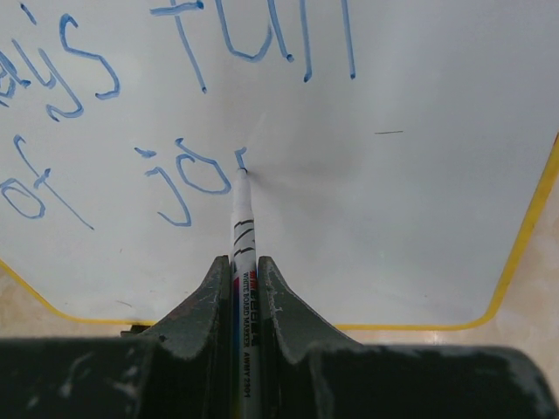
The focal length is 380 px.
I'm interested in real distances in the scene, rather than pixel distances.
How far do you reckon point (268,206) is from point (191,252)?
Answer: They're about 6.9 cm apart.
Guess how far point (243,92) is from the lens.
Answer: It's about 15.4 cm away.
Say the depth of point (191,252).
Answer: 23.7 cm, roughly.
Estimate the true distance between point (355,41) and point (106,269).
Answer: I get 22.0 cm.
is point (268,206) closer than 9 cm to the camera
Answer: No
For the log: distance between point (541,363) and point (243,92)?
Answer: Best guess: 28.9 cm.
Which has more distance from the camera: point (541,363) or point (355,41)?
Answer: Point (541,363).
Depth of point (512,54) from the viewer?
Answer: Depth: 13.5 cm.
